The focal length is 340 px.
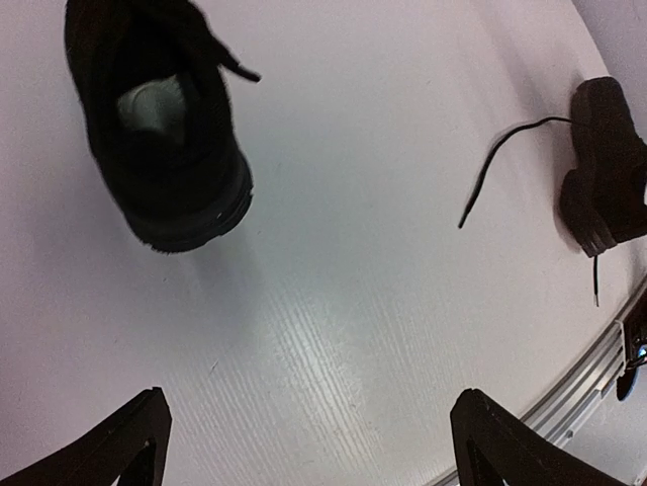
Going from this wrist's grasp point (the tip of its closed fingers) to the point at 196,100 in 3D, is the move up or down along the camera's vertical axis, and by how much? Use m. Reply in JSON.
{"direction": "up", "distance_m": 0.117}

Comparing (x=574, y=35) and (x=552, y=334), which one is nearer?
(x=552, y=334)

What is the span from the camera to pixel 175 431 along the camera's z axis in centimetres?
21.5

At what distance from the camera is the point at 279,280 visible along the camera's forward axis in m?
0.245

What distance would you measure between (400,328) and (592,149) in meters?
0.329

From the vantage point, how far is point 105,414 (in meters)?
0.202

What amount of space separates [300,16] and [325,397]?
12.69 inches

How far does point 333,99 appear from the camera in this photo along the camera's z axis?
0.267m

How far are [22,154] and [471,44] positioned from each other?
0.450m

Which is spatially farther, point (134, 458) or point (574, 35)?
point (574, 35)

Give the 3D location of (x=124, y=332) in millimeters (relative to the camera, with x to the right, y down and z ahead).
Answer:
(-135, 68, 212)

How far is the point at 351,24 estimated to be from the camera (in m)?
0.279

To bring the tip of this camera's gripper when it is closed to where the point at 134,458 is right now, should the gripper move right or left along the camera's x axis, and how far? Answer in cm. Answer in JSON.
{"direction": "left", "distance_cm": 5.2}

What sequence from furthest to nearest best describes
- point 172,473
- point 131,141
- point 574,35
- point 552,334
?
point 574,35 > point 552,334 > point 172,473 > point 131,141

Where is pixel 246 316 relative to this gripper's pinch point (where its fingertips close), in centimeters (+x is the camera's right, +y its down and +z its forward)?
(-4.9, 0.5, 14.3)

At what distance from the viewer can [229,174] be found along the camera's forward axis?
0.173 meters

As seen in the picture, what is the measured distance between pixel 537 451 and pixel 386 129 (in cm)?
26.3

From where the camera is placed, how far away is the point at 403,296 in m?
0.271

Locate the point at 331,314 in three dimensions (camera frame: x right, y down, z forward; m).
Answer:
(0.012, 0.058, 0.254)

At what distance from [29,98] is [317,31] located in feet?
0.839

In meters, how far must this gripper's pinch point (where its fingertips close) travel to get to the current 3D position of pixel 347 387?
0.174

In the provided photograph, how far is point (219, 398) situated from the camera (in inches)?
8.92

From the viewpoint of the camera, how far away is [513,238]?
1.017 ft

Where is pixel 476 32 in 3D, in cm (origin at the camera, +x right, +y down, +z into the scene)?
(18.9, -23.8, 32.5)

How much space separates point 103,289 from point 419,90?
1.022 ft

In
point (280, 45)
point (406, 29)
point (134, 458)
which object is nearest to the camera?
point (134, 458)
